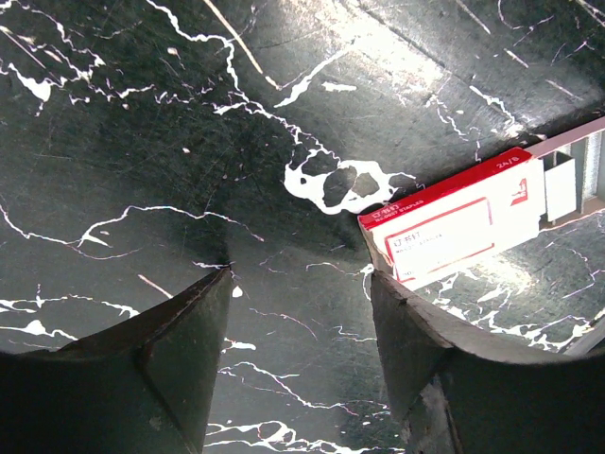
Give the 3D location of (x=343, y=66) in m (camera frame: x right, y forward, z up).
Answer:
(0.013, 0.117, 0.052)

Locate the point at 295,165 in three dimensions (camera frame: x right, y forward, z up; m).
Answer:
(-0.003, 0.132, 0.023)

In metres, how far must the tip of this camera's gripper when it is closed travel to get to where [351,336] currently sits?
0.05

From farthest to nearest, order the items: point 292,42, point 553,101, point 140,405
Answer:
point 553,101
point 292,42
point 140,405

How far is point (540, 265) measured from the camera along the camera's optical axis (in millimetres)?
179

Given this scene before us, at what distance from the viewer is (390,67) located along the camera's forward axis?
0.12 m

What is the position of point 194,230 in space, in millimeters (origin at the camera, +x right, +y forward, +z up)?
(-41, 139, 0)

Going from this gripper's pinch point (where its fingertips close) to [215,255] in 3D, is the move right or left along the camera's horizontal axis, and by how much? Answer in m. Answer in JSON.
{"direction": "left", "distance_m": 0.033}

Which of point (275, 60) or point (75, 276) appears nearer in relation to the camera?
point (275, 60)

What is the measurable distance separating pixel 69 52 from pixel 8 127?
0.101 ft

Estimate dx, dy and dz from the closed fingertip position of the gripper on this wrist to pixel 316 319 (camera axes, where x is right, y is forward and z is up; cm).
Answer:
(0.8, 2.3, -2.2)

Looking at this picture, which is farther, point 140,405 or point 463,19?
point 463,19

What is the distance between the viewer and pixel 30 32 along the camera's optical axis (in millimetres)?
100

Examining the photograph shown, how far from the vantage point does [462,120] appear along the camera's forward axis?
133 millimetres

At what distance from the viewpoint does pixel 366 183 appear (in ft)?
0.46

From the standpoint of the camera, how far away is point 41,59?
103 millimetres

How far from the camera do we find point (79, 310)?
14.9cm

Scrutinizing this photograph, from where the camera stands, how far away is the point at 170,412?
85 mm

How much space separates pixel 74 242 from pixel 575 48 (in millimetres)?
190

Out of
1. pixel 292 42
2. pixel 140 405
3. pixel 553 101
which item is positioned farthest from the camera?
pixel 553 101

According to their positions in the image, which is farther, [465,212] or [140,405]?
[465,212]

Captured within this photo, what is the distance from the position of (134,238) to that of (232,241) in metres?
0.04

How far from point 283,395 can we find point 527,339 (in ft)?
0.47

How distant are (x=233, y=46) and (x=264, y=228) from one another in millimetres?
64

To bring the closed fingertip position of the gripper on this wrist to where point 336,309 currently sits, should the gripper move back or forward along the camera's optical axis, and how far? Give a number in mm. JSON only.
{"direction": "forward", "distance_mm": 23}

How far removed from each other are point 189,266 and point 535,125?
0.14m

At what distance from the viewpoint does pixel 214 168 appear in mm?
128
